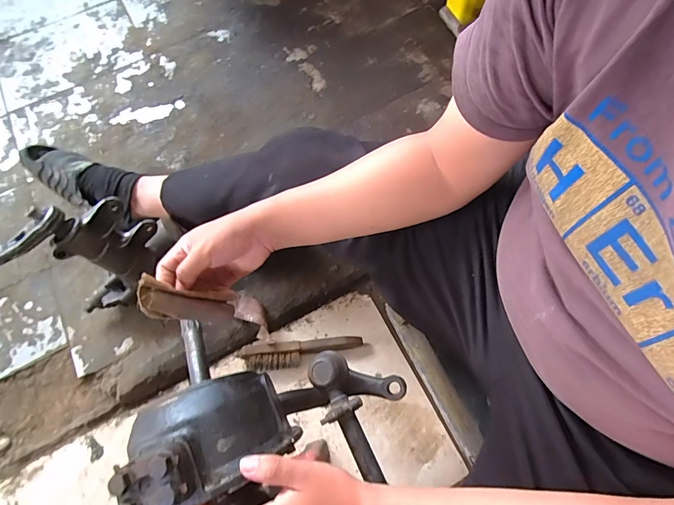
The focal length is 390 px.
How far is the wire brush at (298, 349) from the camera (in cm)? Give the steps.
Edge pixels: (237, 353), (363, 345)
Actual size parallel to the image plane ≈ 25.2 cm
Size in pixels = √((363 - 237)² + (353 - 345)²) = 126 px
Distance = focal length · actual size / size in pixels = 390 · 25.2 / 126 = 78.0 cm
